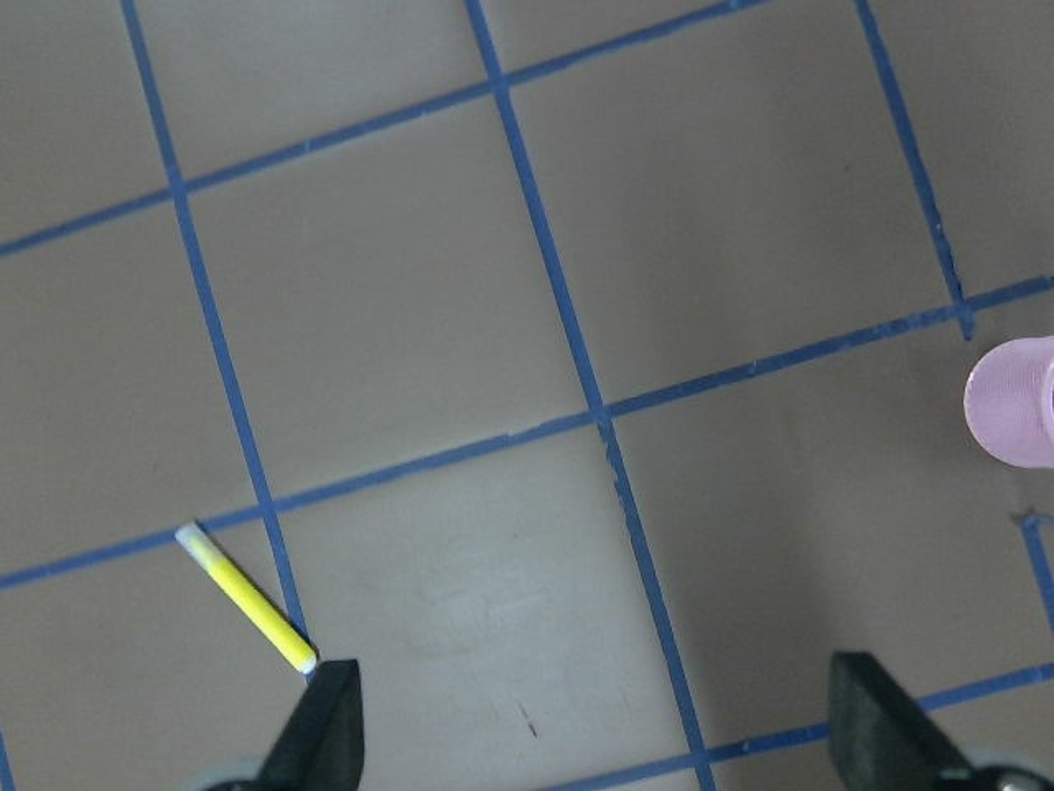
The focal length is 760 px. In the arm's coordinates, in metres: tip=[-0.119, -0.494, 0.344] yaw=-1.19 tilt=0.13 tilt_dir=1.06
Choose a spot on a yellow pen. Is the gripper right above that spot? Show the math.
Yellow pen: pixel (191, 536)
Spot straight below the gripper: (595, 483)
Error right in the image ≈ -0.279 m
Error up in the image ≈ -0.039 m
Image right, in the arm's axes = (cos(yaw), sin(yaw)) = (cos(-1.19), sin(-1.19)) = (0.372, -0.928)
Image up, in the arm's axes = (-sin(yaw), cos(yaw)) = (0.928, 0.372)
Move = error right · image right + error up · image up = -0.279 · (0.372, -0.928) + (-0.039) · (0.928, 0.372) = (-0.140, 0.244) m
New position = tip + move = (-0.119, -0.494) + (-0.140, 0.244) = (-0.259, -0.250) m
Distance to move = √((-0.140)² + 0.244²) = 0.281 m
Lined up (within 0.02 m)? 0.281 ≥ 0.02, so no
